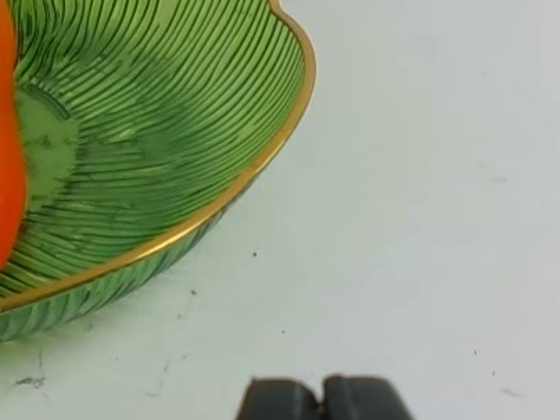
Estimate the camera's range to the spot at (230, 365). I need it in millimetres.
331 millimetres
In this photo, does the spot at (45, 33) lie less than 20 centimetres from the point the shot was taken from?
no
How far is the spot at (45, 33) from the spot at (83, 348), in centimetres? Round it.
16 centimetres
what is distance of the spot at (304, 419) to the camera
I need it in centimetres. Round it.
11 centimetres
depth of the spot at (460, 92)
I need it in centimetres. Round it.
44 centimetres
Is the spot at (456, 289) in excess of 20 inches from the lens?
no
